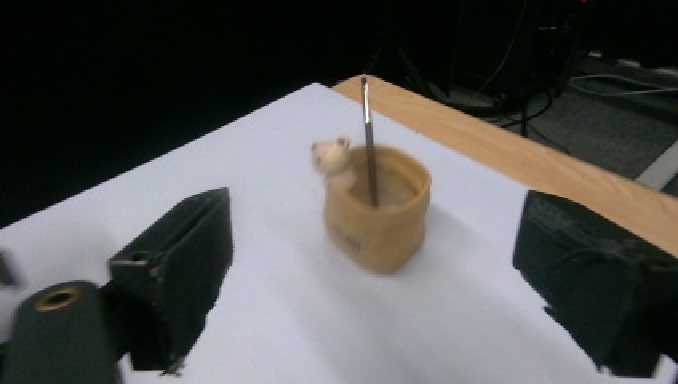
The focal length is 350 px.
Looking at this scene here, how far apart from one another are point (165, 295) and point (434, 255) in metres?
0.254

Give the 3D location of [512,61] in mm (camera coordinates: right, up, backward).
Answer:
(703, 525, -1396)

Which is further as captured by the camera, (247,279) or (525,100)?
(525,100)

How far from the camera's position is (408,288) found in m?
0.270

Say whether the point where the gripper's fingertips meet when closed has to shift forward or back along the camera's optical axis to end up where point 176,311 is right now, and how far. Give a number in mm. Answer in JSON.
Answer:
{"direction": "back", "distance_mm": 46}

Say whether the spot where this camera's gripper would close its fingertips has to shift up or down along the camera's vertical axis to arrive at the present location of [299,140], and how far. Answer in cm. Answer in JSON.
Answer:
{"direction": "up", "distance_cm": 7.0}

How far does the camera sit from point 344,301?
26.7 cm

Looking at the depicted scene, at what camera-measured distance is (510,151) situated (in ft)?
1.317

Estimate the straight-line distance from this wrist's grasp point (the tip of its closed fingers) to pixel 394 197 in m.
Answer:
0.166

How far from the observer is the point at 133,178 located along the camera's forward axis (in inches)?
15.75

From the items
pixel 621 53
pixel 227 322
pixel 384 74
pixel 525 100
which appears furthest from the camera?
pixel 621 53

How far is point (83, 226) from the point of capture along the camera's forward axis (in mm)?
352

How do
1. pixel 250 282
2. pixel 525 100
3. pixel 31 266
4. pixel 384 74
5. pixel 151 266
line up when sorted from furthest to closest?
1. pixel 525 100
2. pixel 384 74
3. pixel 31 266
4. pixel 250 282
5. pixel 151 266

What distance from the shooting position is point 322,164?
0.239m

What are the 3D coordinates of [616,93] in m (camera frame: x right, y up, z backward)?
(1.263, 0.445, -1.566)

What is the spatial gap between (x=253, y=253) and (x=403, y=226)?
14.1 cm

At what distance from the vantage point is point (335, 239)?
11.40 inches

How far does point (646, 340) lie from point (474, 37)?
1610mm

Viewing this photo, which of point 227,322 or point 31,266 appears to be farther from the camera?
point 31,266

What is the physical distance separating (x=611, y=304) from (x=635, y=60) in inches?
88.47

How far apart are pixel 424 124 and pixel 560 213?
39.2 cm

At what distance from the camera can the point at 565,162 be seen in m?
0.382

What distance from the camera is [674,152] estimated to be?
3.968 ft

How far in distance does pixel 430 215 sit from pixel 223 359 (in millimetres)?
207

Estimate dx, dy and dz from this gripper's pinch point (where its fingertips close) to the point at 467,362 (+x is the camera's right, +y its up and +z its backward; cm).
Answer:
(7.6, -10.6, -11.5)

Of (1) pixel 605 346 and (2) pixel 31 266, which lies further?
(2) pixel 31 266

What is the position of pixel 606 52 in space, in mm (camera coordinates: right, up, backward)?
(1358, 706, -1745)
